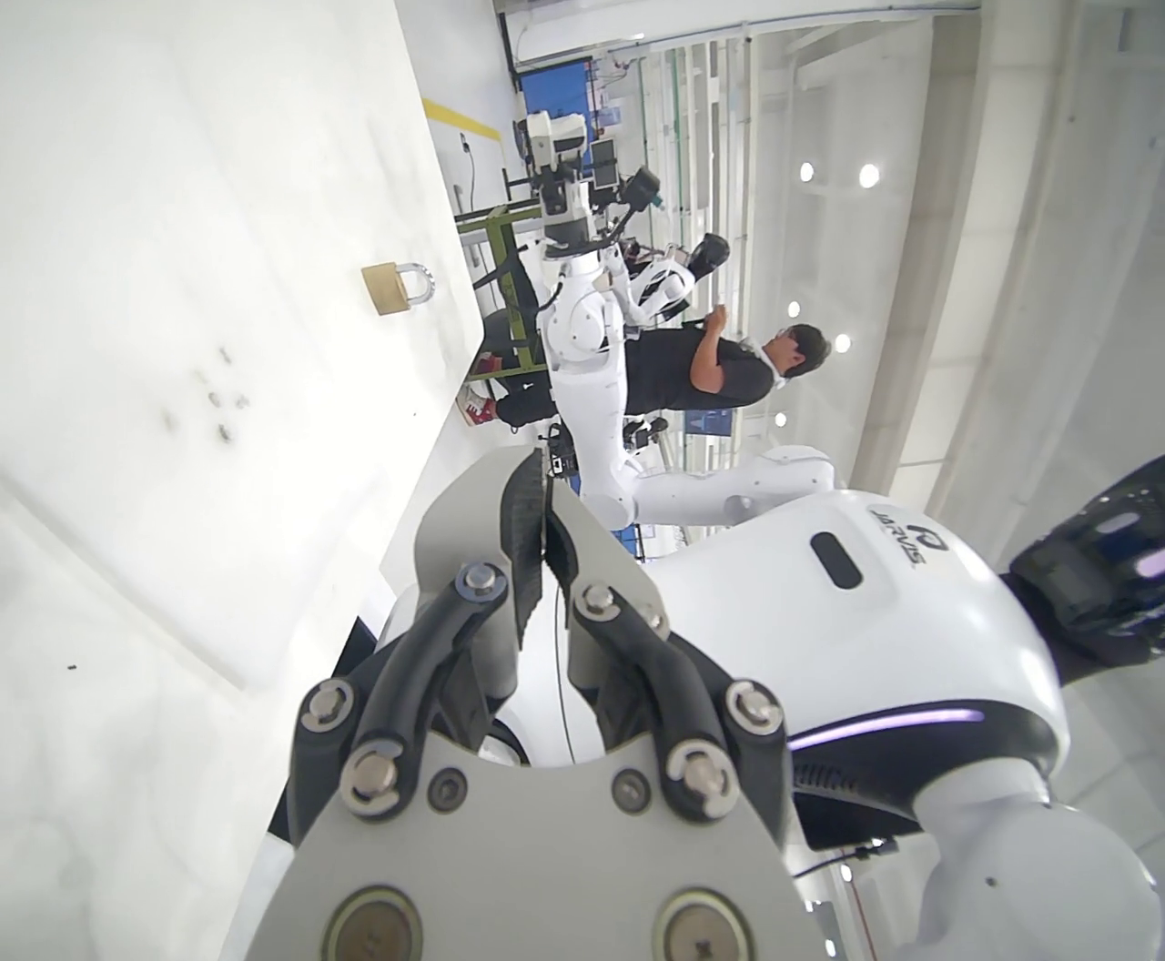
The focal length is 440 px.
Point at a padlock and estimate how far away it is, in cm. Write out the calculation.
Location: (386, 288)
Endpoints: (395, 264), (404, 310)
Apparent size = sqrt((404 - 395)^2 + (310 - 264)^2) = 47 px
True size: about 4.2 cm
Depth = focal length * true size / apparent size = 440 * 4.2 / 47 = 39.3 cm
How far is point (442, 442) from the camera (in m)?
2.14
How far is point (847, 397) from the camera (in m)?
4.44
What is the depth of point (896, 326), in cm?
359.6
